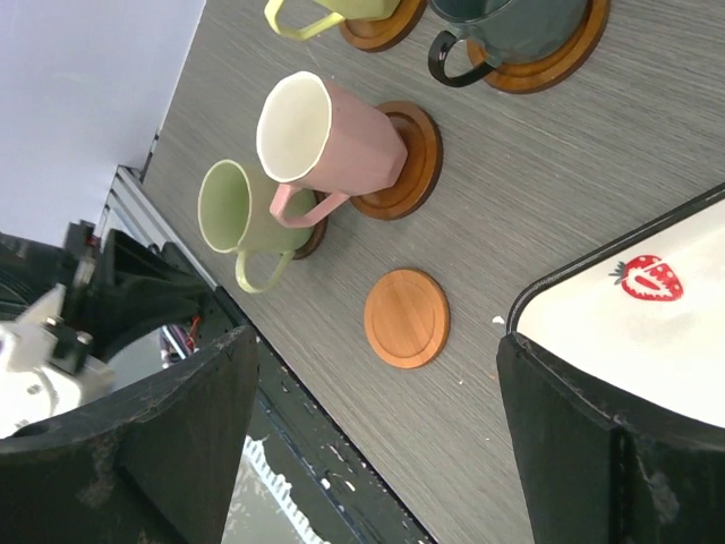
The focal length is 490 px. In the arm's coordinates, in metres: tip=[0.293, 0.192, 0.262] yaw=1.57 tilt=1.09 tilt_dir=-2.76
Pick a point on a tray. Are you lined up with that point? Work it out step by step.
Tray: at (708, 312)
Spot straight below the gripper: (584, 328)
Offset right in the picture ≈ 0.076 m
Offset up in the picture ≈ 0.011 m
Picture right, in the arm's axes = (cos(yaw), sin(yaw)) = (cos(1.57), sin(1.57)) = (0.001, 1.000)
Picture up, in the arm's axes = (-sin(yaw), cos(yaw)) = (-1.000, 0.001)
Move = offset right × picture right + offset up × picture up = 0.076 × (0.001, 1.000) + 0.011 × (-1.000, 0.001) = (-0.011, 0.076) m
Goal = tip + move = (0.293, 0.192) + (-0.011, 0.076) = (0.282, 0.268) m
Length of the move = √((-0.011)² + 0.076²) = 0.077 m
Lined up (within 0.02 m)? 0.077 ≥ 0.02, so no
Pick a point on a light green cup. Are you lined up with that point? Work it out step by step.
Light green cup: at (250, 235)
Spot straight below the gripper: (584, 328)
Offset right in the picture ≈ -0.269 m
Offset up in the picture ≈ 0.084 m
Picture right, in the arm's axes = (cos(yaw), sin(yaw)) = (cos(1.57), sin(1.57)) = (0.001, 1.000)
Picture up, in the arm's axes = (-sin(yaw), cos(yaw)) = (-1.000, 0.001)
Move = offset right × picture right + offset up × picture up = -0.269 × (0.001, 1.000) + 0.084 × (-1.000, 0.001) = (-0.084, -0.269) m
Goal = tip + move = (0.293, 0.192) + (-0.084, -0.269) = (0.209, -0.077) m
Length of the move = √((-0.084)² + (-0.269)²) = 0.282 m
Lined up (within 0.02 m)? 0.282 ≥ 0.02, so no
